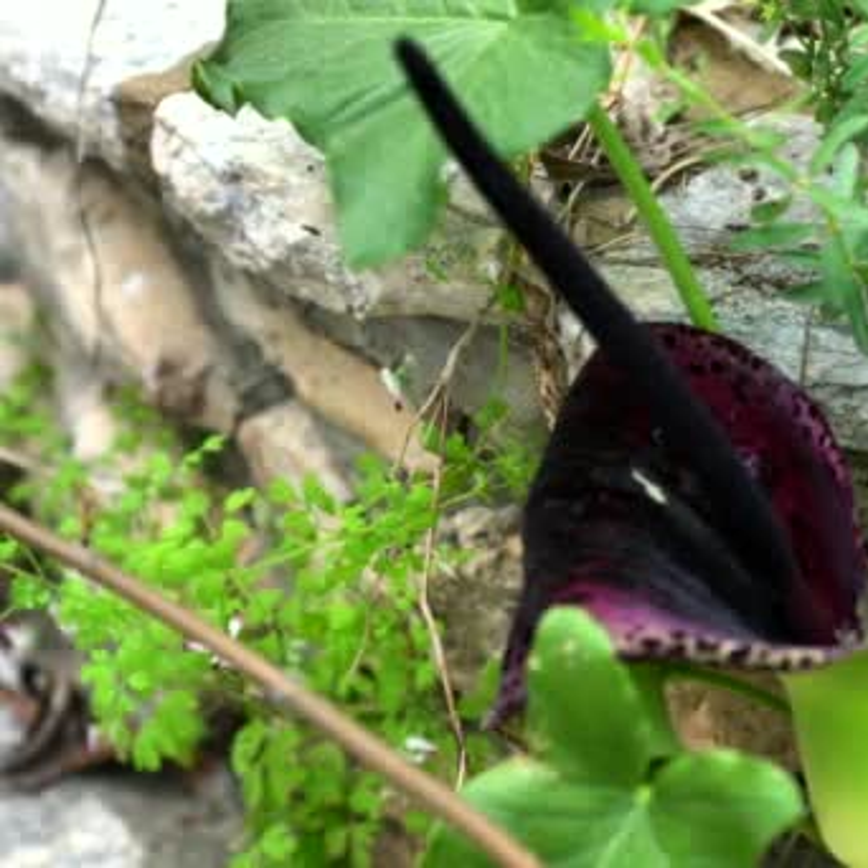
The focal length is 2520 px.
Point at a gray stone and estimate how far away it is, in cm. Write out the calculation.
Position in the image: (298, 219)
Endpoints: (151, 143), (486, 305)
Size in the image = √((486 - 151)² + (305 - 143)²) = 372 px
True size ≈ 13.0 cm
Distance = focal length · true size / size in the image = 2520 · 13.0 / 372 = 88.1 cm
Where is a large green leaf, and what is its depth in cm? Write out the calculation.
Position in the image: (590, 704)
Endpoints: (544, 615), (633, 782)
Size in the image = √((633 - 544)² + (782 - 615)²) = 189 px
True size ≈ 4.6 cm
Distance = focal length · true size / size in the image = 2520 · 4.6 / 189 = 61.3 cm
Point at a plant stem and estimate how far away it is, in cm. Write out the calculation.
Position in the image: (653, 219)
Endpoints: (595, 105), (714, 331)
Size in the image = √((714 - 595)² + (331 - 105)²) = 255 px
True size ≈ 7.3 cm
Distance = focal length · true size / size in the image = 2520 · 7.3 / 255 = 72.1 cm
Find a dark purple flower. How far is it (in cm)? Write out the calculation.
Position in the image: (671, 473)
Endpoints: (407, 41), (782, 666)
Size in the image = √((782 - 407)² + (666 - 41)²) = 729 px
True size ≈ 19.8 cm
Distance = focal length · true size / size in the image = 2520 · 19.8 / 729 = 68.4 cm
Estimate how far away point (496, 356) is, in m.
0.888
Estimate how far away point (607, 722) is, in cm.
61.5
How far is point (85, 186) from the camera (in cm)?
109.8
